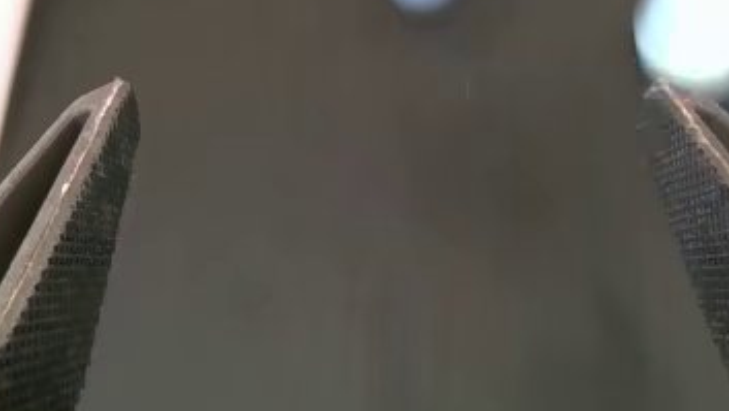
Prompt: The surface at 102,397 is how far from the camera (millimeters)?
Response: Looks like 357 millimeters.

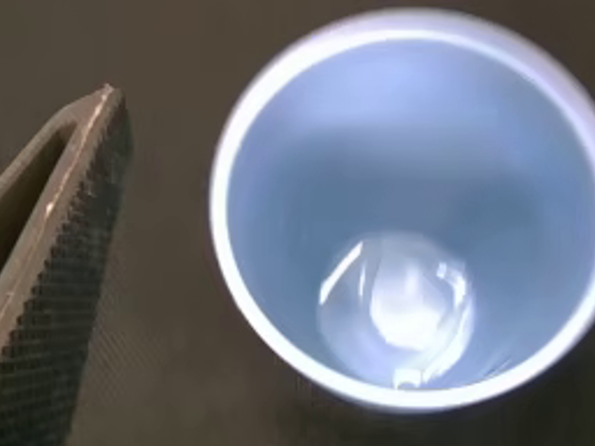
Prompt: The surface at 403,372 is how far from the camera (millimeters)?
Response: Looks like 233 millimeters.

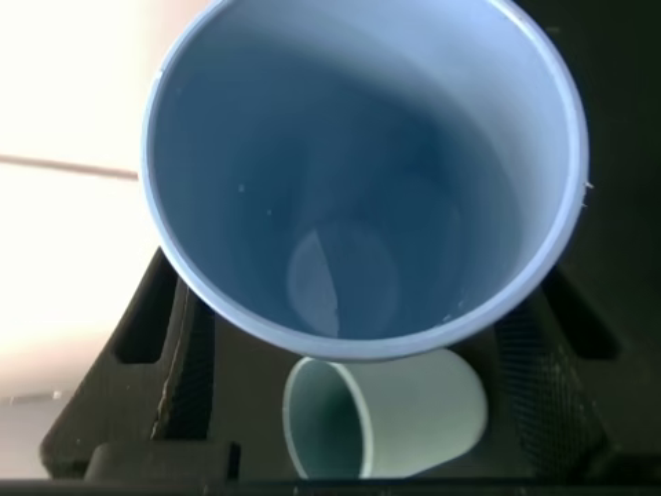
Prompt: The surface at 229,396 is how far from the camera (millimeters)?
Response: Looks like 553 millimeters.

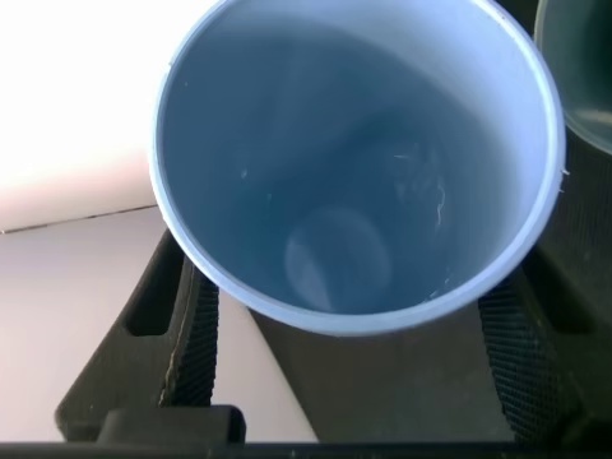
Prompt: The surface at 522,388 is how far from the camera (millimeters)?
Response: Looks like 86 millimeters.

